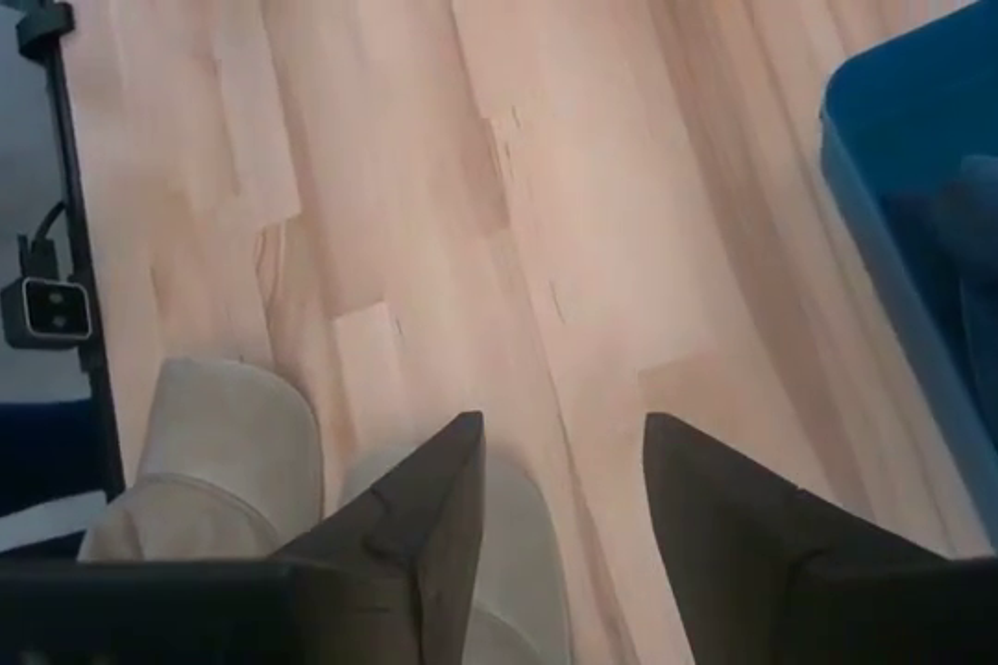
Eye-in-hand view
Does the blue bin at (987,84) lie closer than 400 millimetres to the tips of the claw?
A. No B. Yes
B
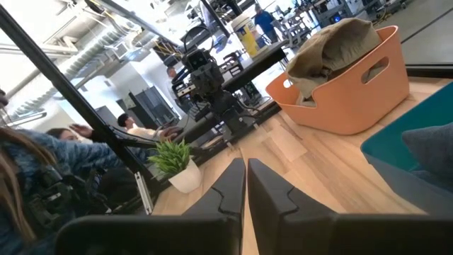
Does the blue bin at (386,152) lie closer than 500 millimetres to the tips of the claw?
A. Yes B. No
A
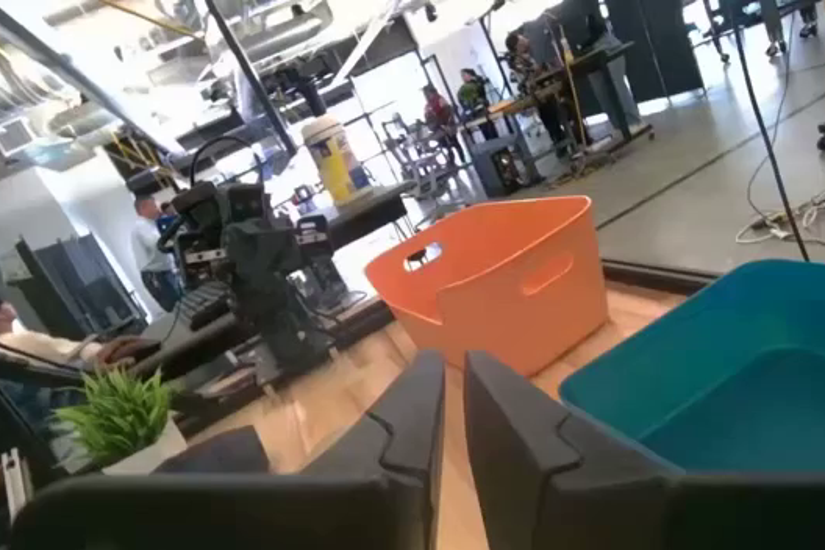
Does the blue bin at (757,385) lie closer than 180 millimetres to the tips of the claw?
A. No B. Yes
A
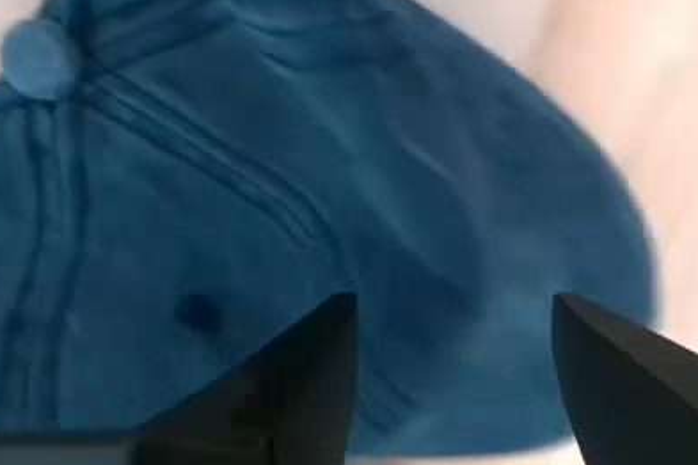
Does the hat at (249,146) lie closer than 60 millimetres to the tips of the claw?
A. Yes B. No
B
